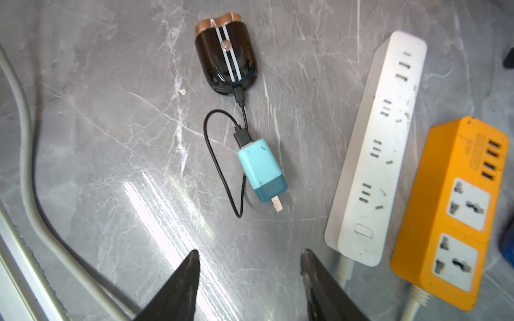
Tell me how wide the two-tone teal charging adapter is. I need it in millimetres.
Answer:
27mm
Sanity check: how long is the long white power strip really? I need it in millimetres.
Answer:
226mm
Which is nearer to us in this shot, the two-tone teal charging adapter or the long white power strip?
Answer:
the two-tone teal charging adapter
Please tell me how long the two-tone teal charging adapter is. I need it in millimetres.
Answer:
66mm
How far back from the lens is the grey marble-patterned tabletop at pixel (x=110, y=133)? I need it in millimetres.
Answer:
187mm
